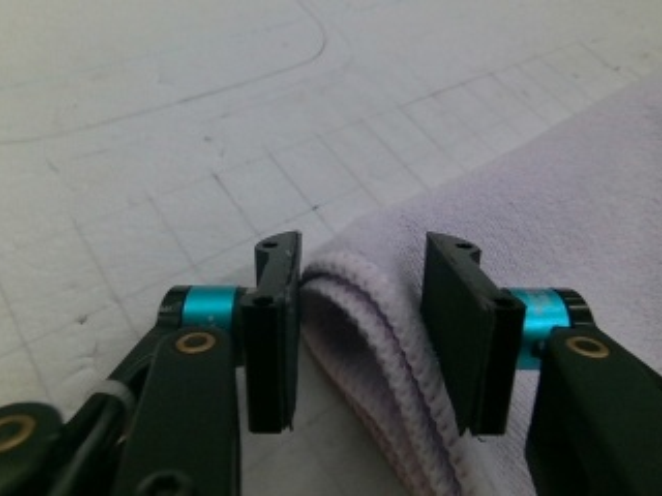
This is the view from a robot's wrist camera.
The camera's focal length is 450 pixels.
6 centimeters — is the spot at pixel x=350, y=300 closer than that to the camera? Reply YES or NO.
NO
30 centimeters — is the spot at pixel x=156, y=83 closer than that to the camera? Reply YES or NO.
YES
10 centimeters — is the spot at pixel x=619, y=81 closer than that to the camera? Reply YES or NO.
NO
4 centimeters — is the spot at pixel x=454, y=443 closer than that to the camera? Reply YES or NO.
NO
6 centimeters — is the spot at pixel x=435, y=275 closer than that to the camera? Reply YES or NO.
NO
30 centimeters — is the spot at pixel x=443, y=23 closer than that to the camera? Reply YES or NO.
YES
